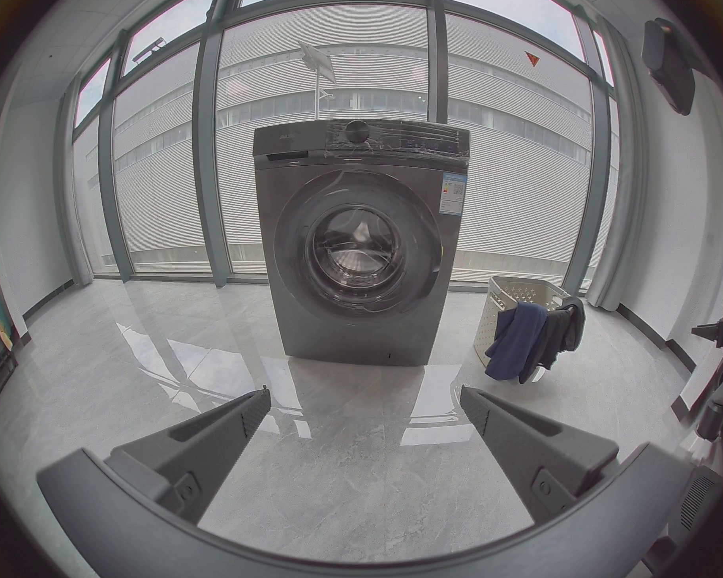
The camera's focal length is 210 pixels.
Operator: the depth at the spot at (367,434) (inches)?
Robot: about 21.7 inches
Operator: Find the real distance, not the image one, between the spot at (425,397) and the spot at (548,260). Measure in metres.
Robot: about 1.632 metres
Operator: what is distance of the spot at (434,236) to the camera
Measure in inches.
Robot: about 21.5 inches
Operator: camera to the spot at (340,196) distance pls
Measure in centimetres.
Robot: about 51.9 centimetres
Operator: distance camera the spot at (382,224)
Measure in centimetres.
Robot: about 55.3 centimetres
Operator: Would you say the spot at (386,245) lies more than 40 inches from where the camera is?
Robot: no
